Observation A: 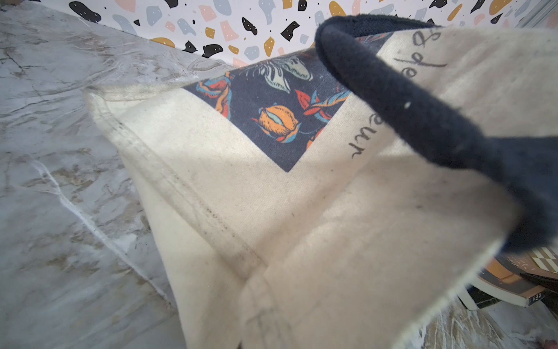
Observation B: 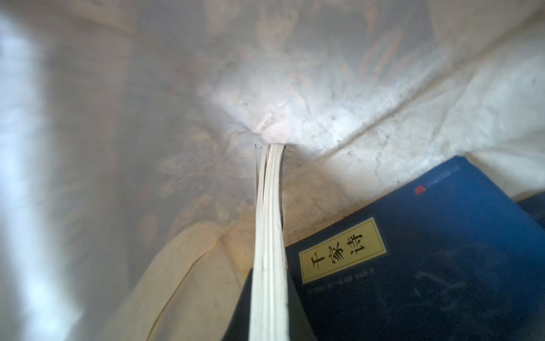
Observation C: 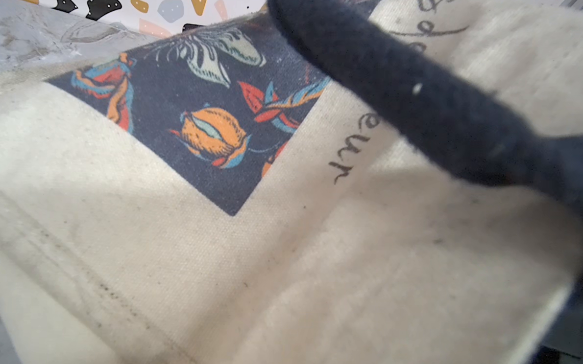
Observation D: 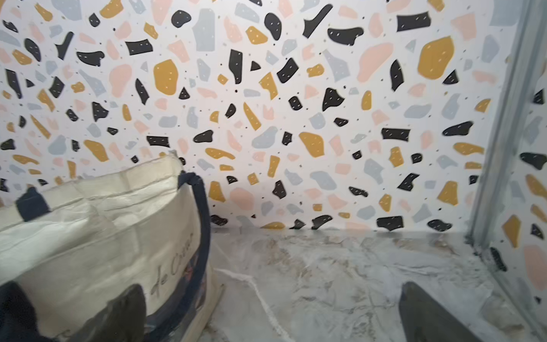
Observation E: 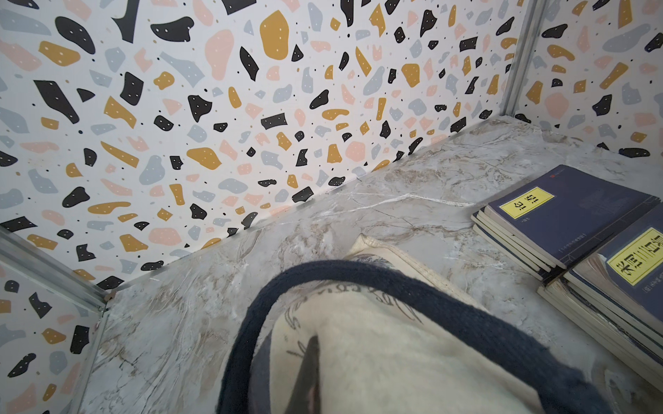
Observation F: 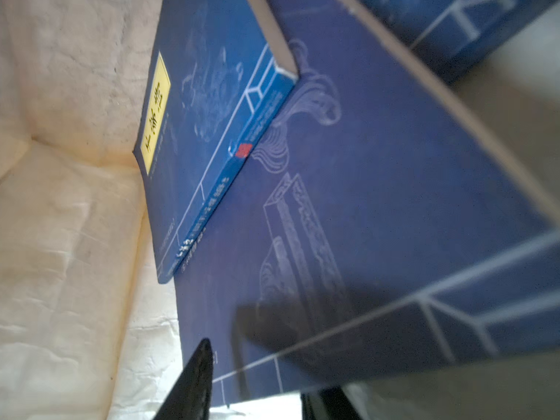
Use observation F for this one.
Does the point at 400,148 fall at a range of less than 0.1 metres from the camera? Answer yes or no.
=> yes
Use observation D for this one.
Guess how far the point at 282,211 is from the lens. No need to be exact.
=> 0.61 metres
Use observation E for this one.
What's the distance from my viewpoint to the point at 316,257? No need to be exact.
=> 0.48 metres
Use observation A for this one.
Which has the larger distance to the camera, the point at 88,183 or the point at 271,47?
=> the point at 271,47
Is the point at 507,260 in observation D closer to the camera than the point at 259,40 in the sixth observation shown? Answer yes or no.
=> no
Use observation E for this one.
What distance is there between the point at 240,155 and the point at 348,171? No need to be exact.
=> 0.28 metres
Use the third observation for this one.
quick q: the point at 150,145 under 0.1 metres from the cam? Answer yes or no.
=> no
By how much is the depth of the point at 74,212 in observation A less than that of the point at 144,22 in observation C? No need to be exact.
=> 0.31 metres
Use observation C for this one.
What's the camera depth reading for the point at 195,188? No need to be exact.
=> 0.13 metres
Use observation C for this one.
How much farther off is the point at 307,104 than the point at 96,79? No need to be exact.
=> 0.03 metres
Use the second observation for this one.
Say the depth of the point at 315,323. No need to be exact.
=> 0.13 metres
